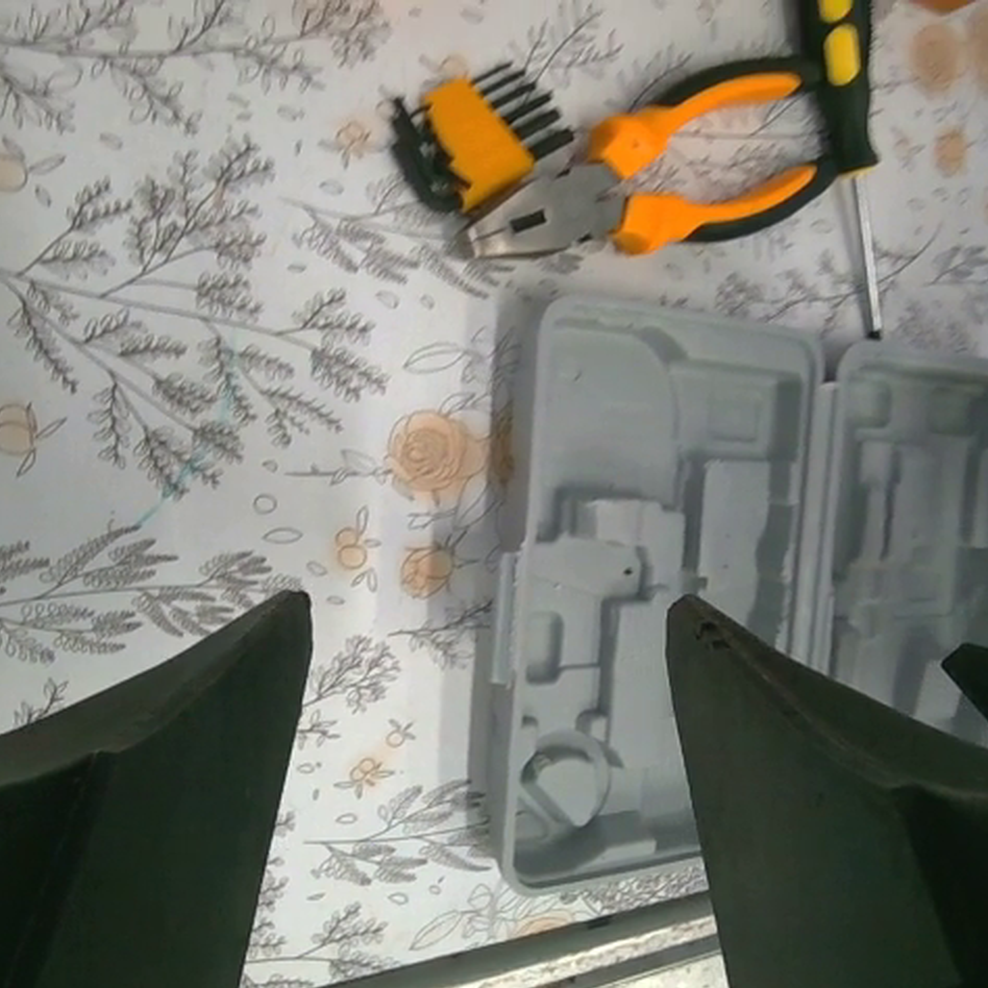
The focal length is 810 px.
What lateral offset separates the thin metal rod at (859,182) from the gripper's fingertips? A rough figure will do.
right by 15 cm
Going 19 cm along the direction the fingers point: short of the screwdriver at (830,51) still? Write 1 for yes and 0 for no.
1
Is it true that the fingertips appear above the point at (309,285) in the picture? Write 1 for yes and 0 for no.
0
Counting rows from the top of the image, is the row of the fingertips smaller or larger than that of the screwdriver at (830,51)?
larger
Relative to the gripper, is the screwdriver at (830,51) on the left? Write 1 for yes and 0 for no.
0
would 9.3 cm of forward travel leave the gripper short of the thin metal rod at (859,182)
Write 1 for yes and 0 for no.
1
